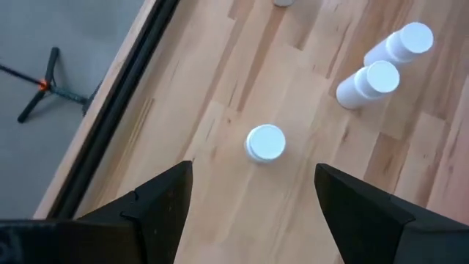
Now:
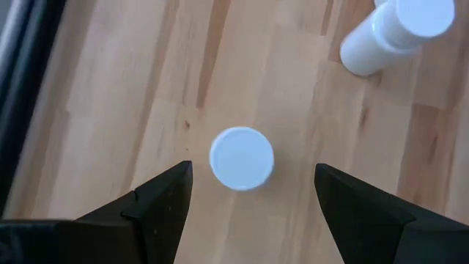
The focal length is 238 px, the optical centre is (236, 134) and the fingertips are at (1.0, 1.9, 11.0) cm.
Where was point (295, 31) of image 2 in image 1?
[309, 73]
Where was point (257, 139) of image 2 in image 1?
[279, 132]
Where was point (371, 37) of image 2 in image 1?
[353, 86]
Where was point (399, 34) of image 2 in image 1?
[367, 88]
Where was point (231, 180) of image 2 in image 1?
[258, 155]
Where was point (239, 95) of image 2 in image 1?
[266, 107]
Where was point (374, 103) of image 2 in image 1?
[353, 127]
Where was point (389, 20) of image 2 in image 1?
[363, 79]
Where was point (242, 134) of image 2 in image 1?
[271, 128]
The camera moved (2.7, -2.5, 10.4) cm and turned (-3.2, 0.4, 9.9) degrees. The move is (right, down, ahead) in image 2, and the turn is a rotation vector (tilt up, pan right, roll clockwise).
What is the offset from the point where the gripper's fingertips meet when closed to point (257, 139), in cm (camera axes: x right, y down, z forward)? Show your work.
Same point in image 1: (279, 132)
Lens distortion: small
With the camera's turn undone = (279, 132) rotated by (3.2, -0.4, -9.9) degrees = (275, 112)
Parallax in y = 112 - 139 = -27 px
Pixels from centre = 112 - 134 = -22 px
Depth = (focal length * move down - pixels from centre * move ahead) / parallax = (238 * (-2.5) - (-22) * 10.4) / (-27) = (-595 - (-228.8)) / (-27) = -366.2 / (-27) = 13.6 cm
Right of the camera = (x - centre x) * depth / focal length = (257 - 236) * 13.6 / 238 = 1.2 cm
Down from the camera = (y - centre y) * depth / focal length = (139 - 134) * 13.6 / 238 = 0.3 cm
From the fingertips = (right, down, depth) - fingertips = (1.2, 0.3, 13.6) - (1.0, 1.9, 11.0) = (0.2, -1.6, 2.6) cm
Would closing now pinch that exact spot? no
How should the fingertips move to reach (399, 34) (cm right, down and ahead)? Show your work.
Same point in image 1: (367, 88)
Lens distortion: small
With the camera's turn undone = (367, 88) rotated by (3.2, -0.4, -9.9) degrees = (356, 52)
Parallax in x = 356 - 399 = -43 px
Pixels from centre = 356 - 236 = 120 px
Depth = (focal length * move right - pixels from centre * move ahead) / parallax = (238 * 2.7 - 120 * 10.4) / (-43) = (642.6 - 1248) / (-43) = -605.4 / (-43) = 14.1 cm
Right of the camera ≈ 9.8 cm
Down from the camera ≈ -6.0 cm
From the fingertips = (right, down, depth) - fingertips = (9.8, -6.0, 14.1) - (1.0, 1.9, 11.0) = (8.8, -7.9, 3.1) cm
Would closing now pinch that exact spot? no
